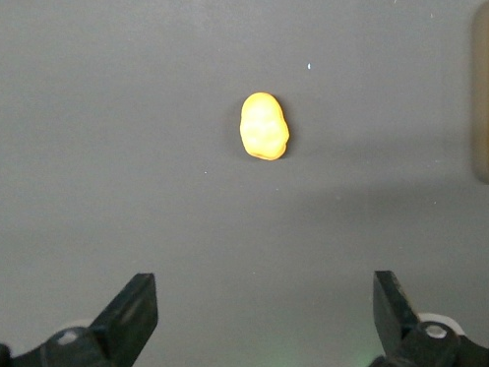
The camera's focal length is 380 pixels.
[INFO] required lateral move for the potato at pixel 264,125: left
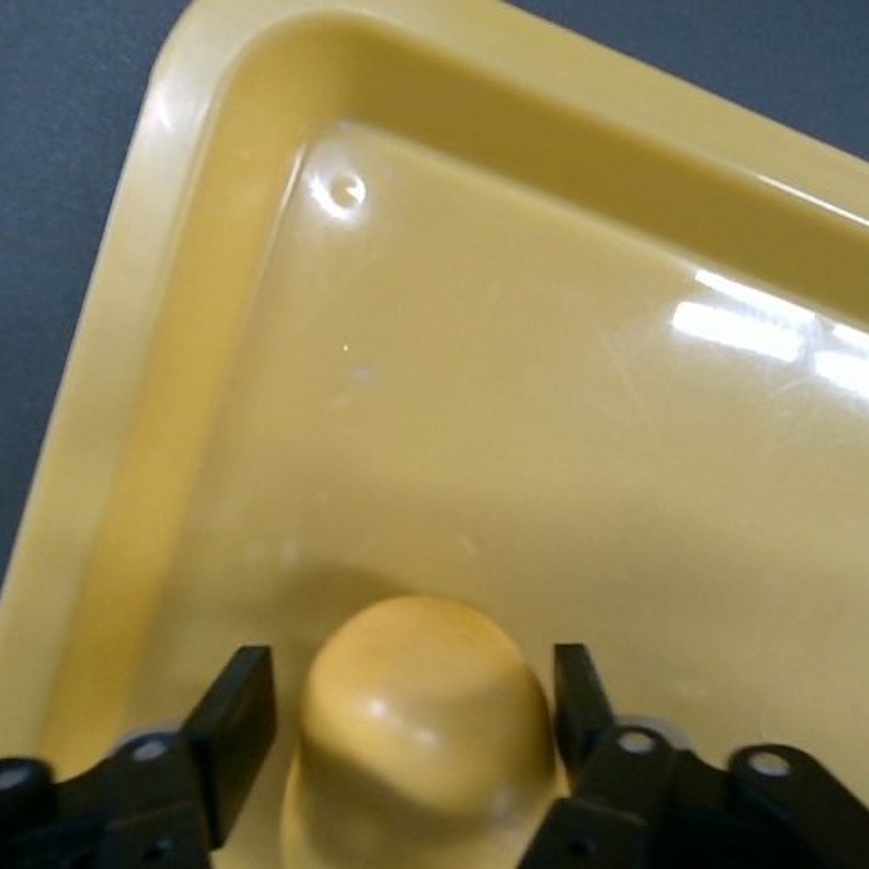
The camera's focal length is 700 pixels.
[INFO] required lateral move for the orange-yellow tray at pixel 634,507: right
